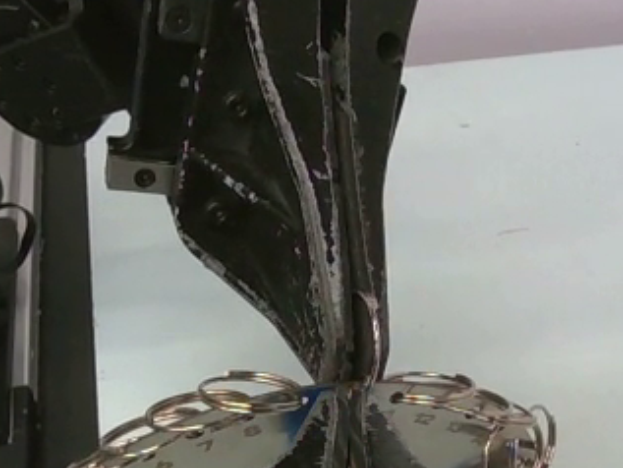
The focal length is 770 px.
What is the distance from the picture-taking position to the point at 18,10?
292mm

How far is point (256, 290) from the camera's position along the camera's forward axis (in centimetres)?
18.8

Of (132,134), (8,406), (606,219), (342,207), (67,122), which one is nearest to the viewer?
(342,207)

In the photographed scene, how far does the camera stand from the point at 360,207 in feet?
0.577

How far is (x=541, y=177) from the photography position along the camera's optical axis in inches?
24.89

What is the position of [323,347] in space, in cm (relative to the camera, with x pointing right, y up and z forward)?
(0.3, -2.5, 16.5)

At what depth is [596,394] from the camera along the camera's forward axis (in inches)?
18.50

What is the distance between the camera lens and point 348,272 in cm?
16.8

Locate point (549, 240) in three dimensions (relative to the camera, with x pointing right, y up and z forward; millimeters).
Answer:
(180, -5, 577)

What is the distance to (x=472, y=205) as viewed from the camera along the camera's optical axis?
0.608 metres

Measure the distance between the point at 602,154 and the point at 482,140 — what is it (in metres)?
0.102

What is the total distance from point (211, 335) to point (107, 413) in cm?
8.5

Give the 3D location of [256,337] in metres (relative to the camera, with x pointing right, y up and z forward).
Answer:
(-0.036, -0.069, 0.513)

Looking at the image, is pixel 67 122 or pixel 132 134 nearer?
pixel 132 134

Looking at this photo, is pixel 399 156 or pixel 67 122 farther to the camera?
pixel 399 156

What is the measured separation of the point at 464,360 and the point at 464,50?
431 mm

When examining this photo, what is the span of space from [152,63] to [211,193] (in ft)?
0.130

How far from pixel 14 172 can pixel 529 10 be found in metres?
0.525

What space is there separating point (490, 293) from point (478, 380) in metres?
0.079

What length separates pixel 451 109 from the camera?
709 millimetres

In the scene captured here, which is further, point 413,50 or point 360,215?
point 413,50

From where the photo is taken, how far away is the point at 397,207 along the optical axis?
608mm

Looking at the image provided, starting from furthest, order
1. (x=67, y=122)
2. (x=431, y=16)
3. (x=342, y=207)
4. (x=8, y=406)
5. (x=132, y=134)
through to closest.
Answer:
(x=431, y=16) → (x=8, y=406) → (x=67, y=122) → (x=132, y=134) → (x=342, y=207)
